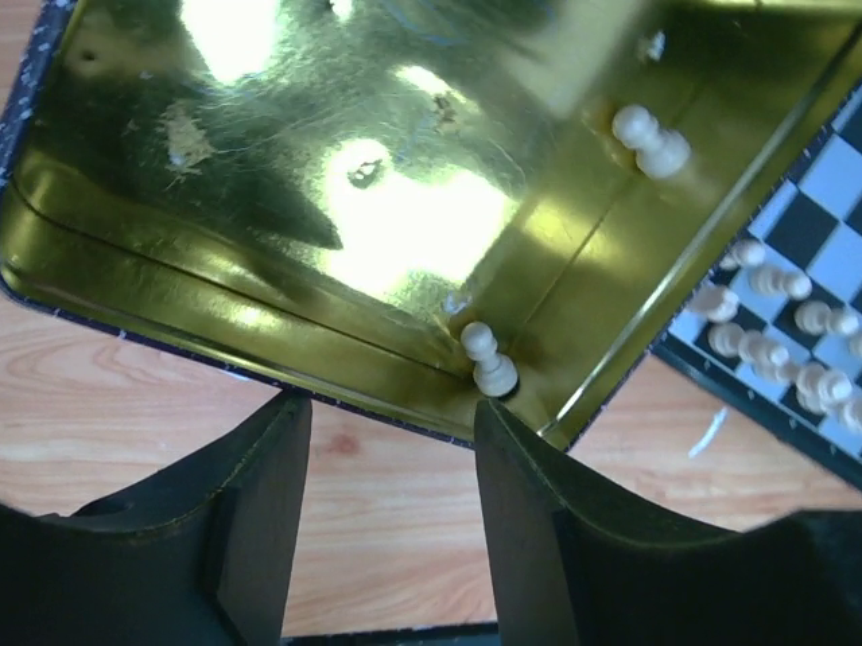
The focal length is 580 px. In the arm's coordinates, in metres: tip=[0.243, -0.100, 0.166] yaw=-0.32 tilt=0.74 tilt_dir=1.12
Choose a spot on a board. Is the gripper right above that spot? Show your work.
Board: at (854, 221)
Spot straight below the gripper: (363, 324)
Offset right in the picture: about 0.256 m
Offset up in the picture: about 0.056 m
Picture right, in the arm's axes = (cos(yaw), sin(yaw)) = (cos(-0.32), sin(-0.32)) = (0.949, -0.315)
Picture up, in the arm's axes = (-sin(yaw), cos(yaw)) = (0.315, 0.949)
Move = offset right * picture right + offset up * picture up = 0.256 * (0.949, -0.315) + 0.056 * (0.315, 0.949) = (0.261, -0.027) m
Target = tip + move = (0.243, -0.100) + (0.261, -0.027) = (0.504, -0.127) m
Length of the move = sqrt(0.261^2 + (-0.027)^2) = 0.262 m
Lined up (within 0.02 m)? 0.262 >= 0.02, so no
